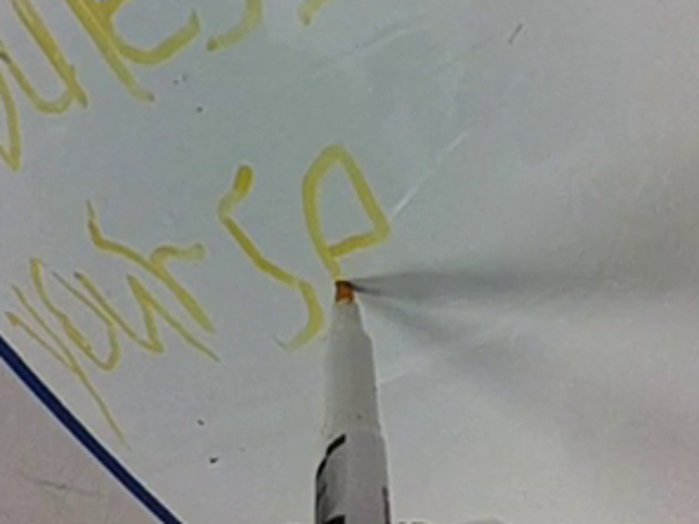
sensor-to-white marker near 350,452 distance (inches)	4.4
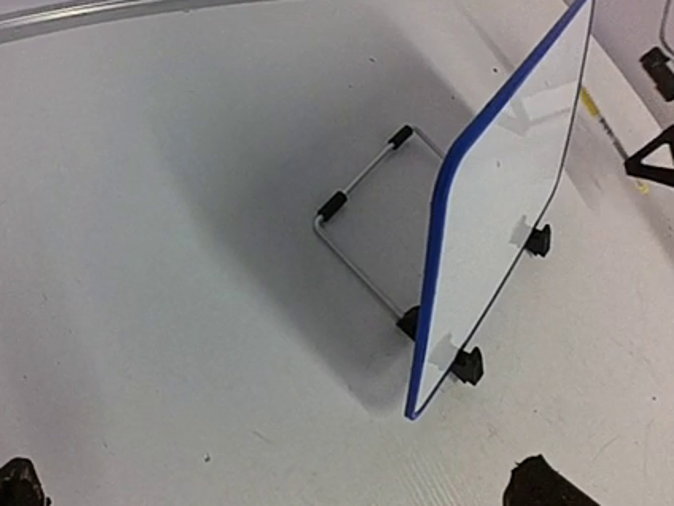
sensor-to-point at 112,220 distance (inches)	14.0
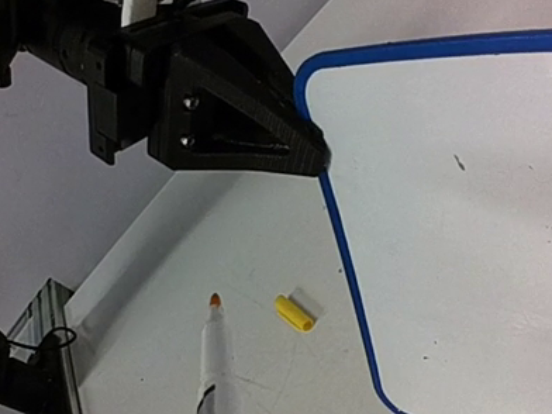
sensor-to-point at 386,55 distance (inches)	6.1
